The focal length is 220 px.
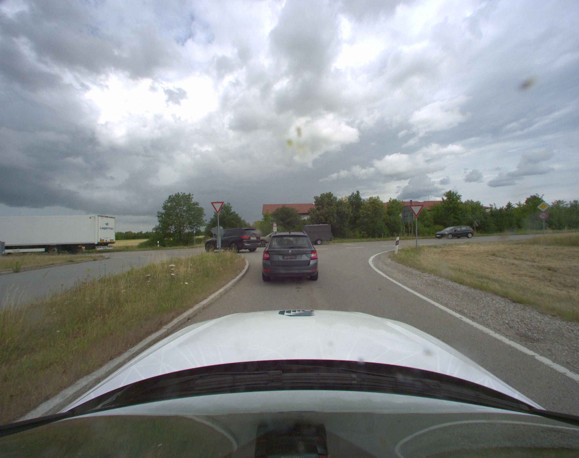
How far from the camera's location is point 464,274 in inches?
262

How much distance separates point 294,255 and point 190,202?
3409 cm

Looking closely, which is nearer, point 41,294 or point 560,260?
point 41,294

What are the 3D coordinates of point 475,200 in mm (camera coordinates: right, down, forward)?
(38740, -5737, 46012)

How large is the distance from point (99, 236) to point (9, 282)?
17.4 metres

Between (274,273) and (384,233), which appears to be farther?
(384,233)

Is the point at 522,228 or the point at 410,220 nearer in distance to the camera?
the point at 410,220

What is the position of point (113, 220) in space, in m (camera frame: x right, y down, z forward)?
(-19.51, -0.82, 23.52)

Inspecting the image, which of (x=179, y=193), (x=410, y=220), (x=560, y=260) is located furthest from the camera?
(x=179, y=193)

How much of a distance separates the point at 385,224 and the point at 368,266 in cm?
3317

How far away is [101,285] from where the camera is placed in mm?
5805

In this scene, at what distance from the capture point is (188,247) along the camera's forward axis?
93.8ft

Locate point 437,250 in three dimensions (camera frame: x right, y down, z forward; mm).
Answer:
(8318, 1324, 12562)

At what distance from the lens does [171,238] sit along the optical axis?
33.8 m

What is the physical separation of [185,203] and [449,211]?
47149 millimetres

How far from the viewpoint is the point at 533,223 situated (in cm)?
3972

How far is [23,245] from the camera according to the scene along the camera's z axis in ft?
69.8

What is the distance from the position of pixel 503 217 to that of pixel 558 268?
44.1m

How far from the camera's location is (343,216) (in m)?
36.4

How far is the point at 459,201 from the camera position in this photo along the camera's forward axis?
4057 centimetres

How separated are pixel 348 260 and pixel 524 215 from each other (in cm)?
5830

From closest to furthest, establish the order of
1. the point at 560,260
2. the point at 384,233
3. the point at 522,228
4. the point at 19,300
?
the point at 19,300
the point at 560,260
the point at 384,233
the point at 522,228

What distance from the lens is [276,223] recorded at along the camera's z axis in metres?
36.6
